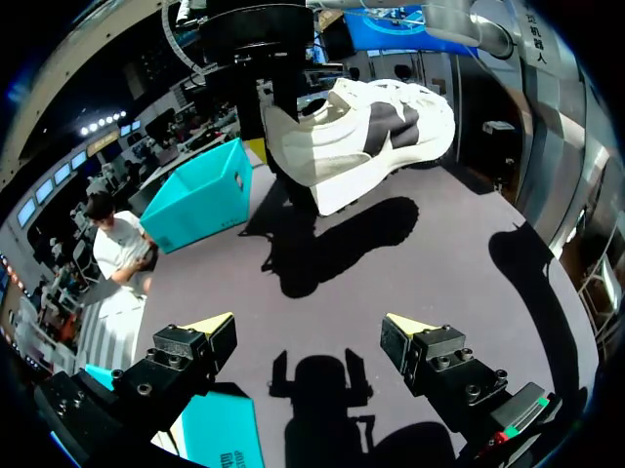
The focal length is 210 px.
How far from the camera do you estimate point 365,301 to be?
0.29 m

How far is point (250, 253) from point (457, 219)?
44.5 cm

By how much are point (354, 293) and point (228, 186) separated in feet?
1.19

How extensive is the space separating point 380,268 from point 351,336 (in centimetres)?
12.4

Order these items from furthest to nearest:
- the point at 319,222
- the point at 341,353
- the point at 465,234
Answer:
the point at 319,222, the point at 465,234, the point at 341,353

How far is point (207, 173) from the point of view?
29.02 inches

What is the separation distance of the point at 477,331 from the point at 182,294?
1.857 feet

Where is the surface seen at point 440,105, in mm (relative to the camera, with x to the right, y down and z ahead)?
(178, -182, 196)

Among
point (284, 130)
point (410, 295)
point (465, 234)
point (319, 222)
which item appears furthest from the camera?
point (319, 222)

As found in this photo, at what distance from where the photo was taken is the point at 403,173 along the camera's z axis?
19.57 inches

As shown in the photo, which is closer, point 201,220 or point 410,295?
point 410,295

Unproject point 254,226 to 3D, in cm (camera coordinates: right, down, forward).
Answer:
(-13.8, -3.0, 49.5)

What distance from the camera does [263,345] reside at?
0.28 m

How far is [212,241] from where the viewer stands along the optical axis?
499mm

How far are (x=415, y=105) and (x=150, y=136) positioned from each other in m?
6.63

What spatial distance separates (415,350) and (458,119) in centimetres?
207.2

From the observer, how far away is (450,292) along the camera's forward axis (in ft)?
0.85

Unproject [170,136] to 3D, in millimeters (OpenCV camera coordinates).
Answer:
(-3879, -2825, 4238)

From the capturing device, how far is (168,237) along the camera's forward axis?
0.49m

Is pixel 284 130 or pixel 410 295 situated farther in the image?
pixel 410 295

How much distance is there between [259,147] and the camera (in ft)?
0.60

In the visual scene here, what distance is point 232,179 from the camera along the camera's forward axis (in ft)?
1.60

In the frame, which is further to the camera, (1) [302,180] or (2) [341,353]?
(2) [341,353]
